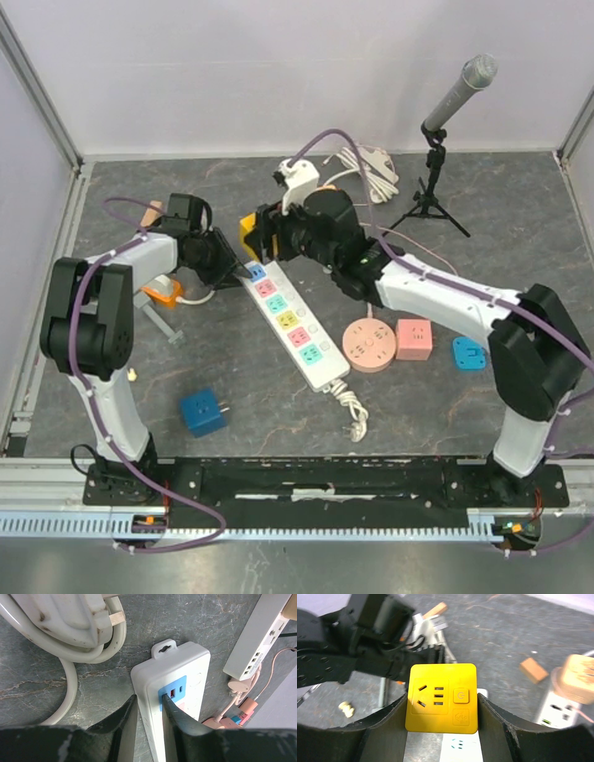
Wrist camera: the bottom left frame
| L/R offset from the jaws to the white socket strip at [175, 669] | 0.9 in to the right. |
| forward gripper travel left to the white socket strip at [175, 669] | 0.5 in. |
